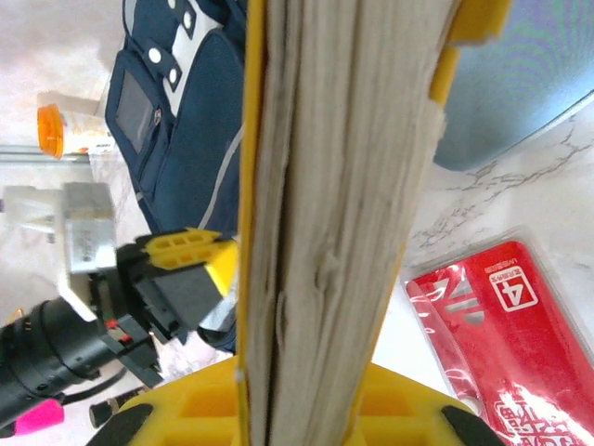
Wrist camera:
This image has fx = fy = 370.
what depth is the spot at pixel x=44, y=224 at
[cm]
19.1 cm.

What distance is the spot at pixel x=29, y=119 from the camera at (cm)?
73.4 cm.

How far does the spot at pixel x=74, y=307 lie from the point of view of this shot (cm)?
21.6 cm.

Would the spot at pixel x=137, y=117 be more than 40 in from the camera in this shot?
No.

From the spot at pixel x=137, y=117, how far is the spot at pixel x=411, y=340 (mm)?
404 mm.

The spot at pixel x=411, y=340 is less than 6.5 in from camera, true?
No.

